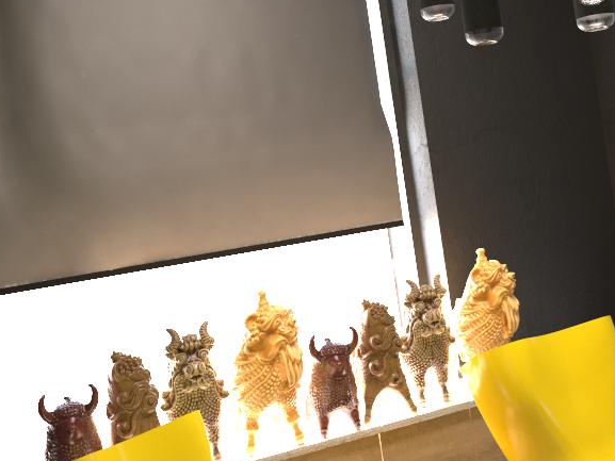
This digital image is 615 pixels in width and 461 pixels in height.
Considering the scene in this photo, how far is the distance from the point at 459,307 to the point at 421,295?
0.79 feet

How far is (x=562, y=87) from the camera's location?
16.3ft

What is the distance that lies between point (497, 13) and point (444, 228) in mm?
1968

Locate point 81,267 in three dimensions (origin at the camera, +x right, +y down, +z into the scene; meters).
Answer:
(-1.00, 0.16, 4.29)

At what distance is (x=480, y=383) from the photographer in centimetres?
370

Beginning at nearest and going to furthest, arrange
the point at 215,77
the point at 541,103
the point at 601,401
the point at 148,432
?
the point at 148,432, the point at 601,401, the point at 215,77, the point at 541,103

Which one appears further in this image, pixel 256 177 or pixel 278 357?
pixel 256 177

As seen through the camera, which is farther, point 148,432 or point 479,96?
point 479,96

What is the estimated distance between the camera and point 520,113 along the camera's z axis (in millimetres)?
4886

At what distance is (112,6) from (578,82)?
249cm

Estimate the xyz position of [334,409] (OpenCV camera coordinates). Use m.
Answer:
(0.11, 0.74, 4.03)

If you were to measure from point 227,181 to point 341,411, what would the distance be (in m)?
1.21

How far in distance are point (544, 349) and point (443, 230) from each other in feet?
3.77

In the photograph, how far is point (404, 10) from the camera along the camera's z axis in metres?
4.68

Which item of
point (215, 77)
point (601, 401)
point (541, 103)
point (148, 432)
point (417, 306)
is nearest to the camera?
point (148, 432)

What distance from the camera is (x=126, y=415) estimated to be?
372cm

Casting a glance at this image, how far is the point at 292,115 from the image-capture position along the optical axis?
15.3 ft

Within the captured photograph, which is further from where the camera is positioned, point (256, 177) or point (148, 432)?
point (256, 177)

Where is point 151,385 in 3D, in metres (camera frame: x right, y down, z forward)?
(-0.60, 0.60, 3.81)

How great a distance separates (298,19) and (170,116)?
83cm

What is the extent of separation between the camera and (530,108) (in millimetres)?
4909

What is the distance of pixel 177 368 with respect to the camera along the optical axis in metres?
3.82

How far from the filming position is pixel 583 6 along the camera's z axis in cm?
289
